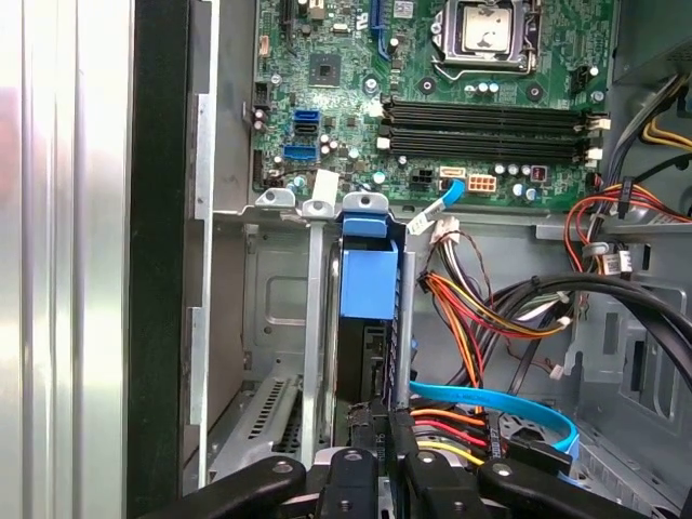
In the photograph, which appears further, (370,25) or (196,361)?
(370,25)

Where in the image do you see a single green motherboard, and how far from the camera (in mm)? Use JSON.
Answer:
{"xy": [487, 97], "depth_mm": 296}

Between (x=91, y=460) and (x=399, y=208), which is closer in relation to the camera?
(x=399, y=208)

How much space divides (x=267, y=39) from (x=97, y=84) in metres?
0.136

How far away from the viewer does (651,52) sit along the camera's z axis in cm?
26.7

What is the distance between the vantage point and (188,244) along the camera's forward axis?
15.3 cm

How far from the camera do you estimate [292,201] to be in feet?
0.534

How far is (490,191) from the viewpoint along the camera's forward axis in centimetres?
29.2

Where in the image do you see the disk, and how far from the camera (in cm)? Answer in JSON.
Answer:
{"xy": [368, 325], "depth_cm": 17.1}

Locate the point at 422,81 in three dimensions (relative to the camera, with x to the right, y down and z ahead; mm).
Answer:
(53, -127, 295)

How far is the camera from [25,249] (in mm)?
325

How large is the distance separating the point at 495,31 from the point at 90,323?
36.6 cm

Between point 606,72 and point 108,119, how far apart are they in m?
0.361

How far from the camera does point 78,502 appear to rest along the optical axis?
13.35 inches

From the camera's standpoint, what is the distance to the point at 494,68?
292 mm

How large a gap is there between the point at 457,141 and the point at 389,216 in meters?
0.157

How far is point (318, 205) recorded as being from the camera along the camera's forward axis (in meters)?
0.165

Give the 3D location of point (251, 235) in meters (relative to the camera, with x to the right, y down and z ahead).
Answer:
(-0.070, -0.022, 0.319)

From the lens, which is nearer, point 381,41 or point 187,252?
point 187,252
